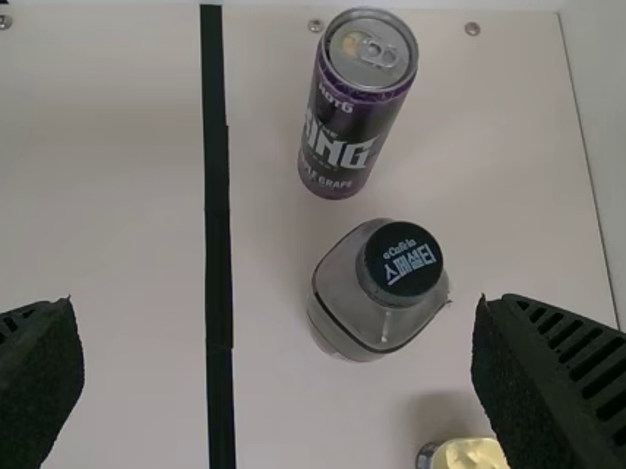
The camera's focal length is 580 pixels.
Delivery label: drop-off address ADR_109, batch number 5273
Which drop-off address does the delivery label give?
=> The label gives the drop-off address as ADR_109.
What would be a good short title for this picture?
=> Drinks Between Gripper Fingers
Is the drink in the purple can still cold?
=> Can't tell from the photo.
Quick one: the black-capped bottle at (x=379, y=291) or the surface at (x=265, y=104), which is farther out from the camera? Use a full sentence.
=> Of the surface at (x=265, y=104) and the black-capped bottle at (x=379, y=291), the one farther from the camera is the surface at (x=265, y=104).
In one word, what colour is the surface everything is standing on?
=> White
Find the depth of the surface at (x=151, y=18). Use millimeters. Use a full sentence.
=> The surface at (x=151, y=18) appears at a camera distance of 493 mm.
